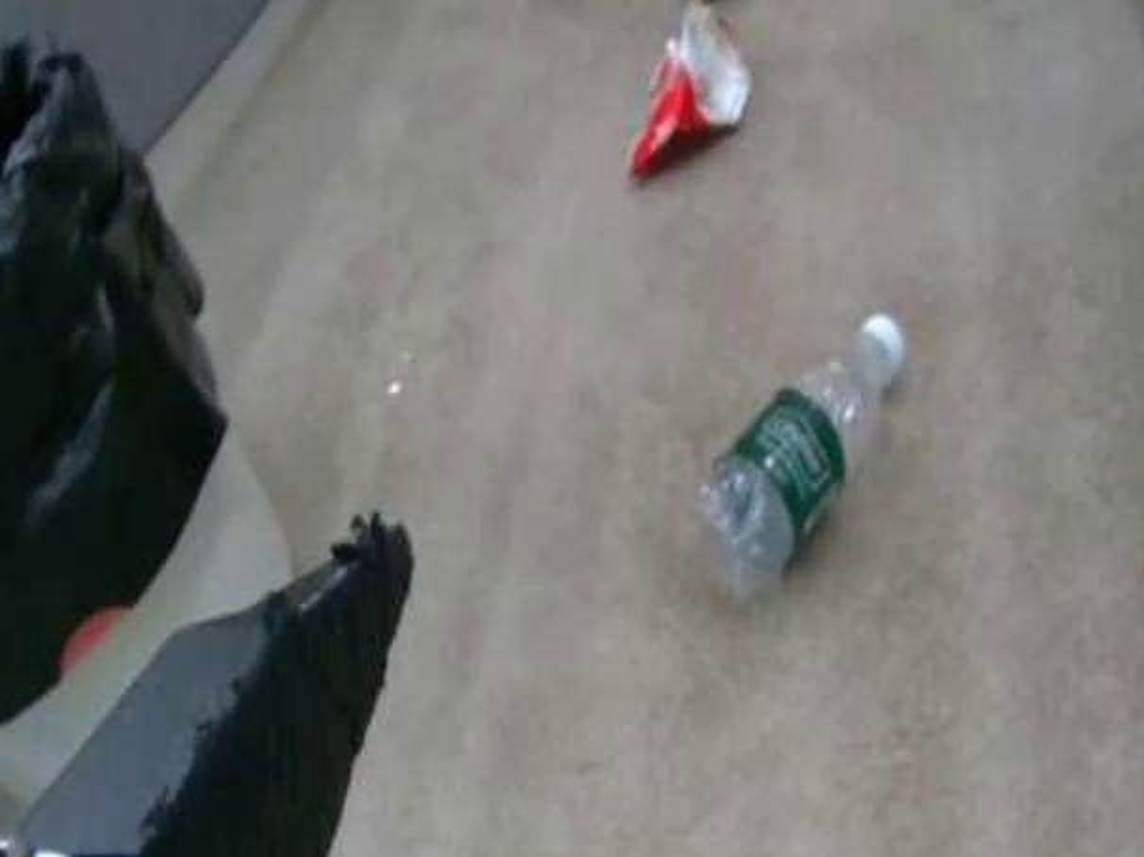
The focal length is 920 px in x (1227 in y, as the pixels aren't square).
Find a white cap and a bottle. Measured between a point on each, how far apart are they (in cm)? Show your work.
White cap: pixel (882, 335), depth ≈ 59.3 cm
Bottle: pixel (788, 467), depth ≈ 51.9 cm
Offset in the image plane ≈ 9.7 cm
Depth offset = 59.3 − 51.9 = 7.4 cm
Straight-line distance = √(offset in the image plane² + depth offset²) = √(9.7² + 7.4²) = 12.2 cm
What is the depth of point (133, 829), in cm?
7.1
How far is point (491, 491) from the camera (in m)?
0.66
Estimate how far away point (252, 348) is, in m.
0.83
